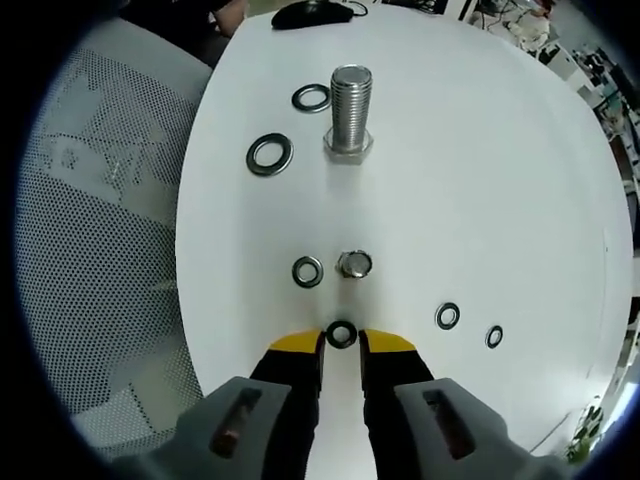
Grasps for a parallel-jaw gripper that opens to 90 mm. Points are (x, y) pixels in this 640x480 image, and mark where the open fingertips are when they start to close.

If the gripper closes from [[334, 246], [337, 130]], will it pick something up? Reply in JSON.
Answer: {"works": false, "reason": "finger_hits_object"}

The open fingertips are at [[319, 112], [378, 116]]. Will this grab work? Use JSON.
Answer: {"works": true}

